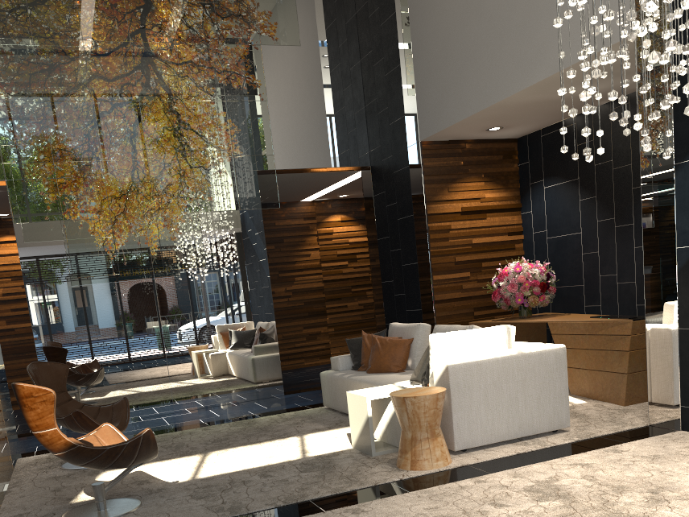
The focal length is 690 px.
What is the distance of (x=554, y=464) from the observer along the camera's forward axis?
4.32m

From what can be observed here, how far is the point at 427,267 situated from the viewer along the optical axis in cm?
822

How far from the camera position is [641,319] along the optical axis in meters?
6.03

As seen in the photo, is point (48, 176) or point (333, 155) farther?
point (333, 155)

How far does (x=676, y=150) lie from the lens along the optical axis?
493cm

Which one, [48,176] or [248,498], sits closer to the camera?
[248,498]

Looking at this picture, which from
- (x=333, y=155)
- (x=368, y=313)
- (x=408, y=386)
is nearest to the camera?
(x=408, y=386)

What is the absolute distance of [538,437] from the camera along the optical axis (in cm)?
508

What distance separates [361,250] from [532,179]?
180 inches

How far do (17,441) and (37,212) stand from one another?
2.50 metres

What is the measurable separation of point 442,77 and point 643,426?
4.21 meters

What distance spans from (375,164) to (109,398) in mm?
4421

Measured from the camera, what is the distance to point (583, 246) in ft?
25.1

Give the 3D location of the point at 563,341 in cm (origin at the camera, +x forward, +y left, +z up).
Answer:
(672, -212, -80)

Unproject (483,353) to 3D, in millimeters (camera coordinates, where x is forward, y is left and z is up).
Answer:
(5201, -1048, -705)

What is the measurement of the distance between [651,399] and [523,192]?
3.93 meters

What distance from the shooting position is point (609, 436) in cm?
492

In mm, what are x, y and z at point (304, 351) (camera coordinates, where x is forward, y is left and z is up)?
(12007, 693, -1598)

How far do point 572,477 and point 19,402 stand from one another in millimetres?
3344

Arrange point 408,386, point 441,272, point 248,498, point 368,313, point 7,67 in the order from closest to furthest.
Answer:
1. point 248,498
2. point 408,386
3. point 7,67
4. point 441,272
5. point 368,313

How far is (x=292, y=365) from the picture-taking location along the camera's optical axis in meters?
11.9

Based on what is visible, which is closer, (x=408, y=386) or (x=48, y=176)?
(x=408, y=386)

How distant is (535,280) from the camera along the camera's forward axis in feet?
24.3
